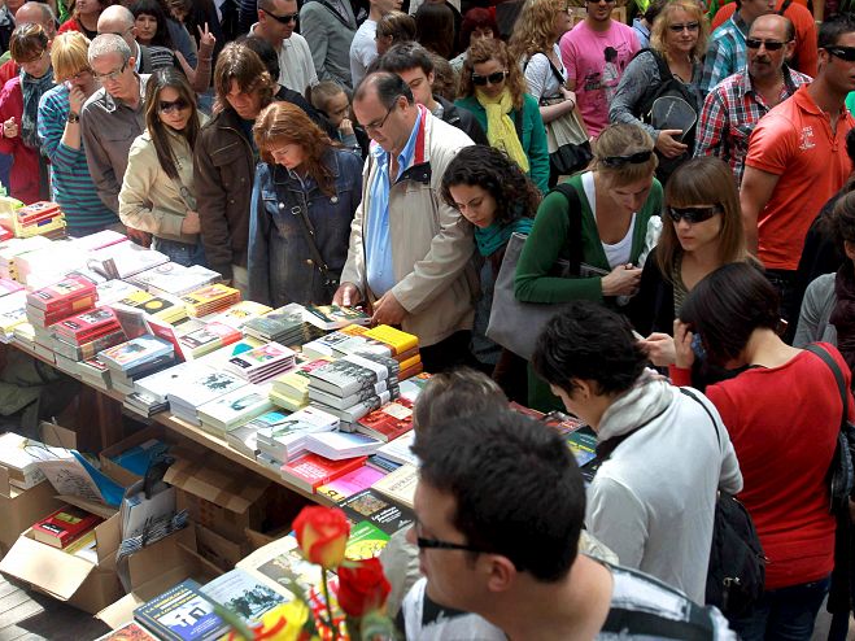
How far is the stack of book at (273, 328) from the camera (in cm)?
434.4
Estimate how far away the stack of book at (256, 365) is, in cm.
416.4
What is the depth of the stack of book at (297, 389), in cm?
388.7
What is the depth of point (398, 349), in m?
4.070
